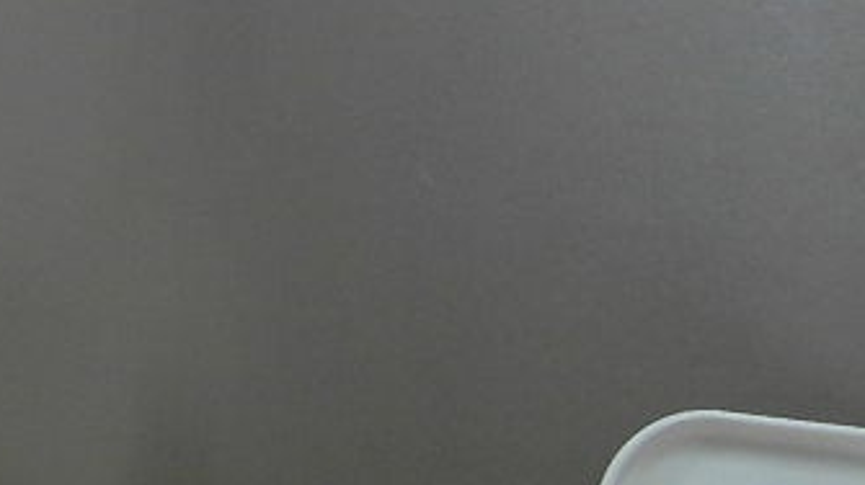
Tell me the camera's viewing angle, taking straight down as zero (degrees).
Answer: 12
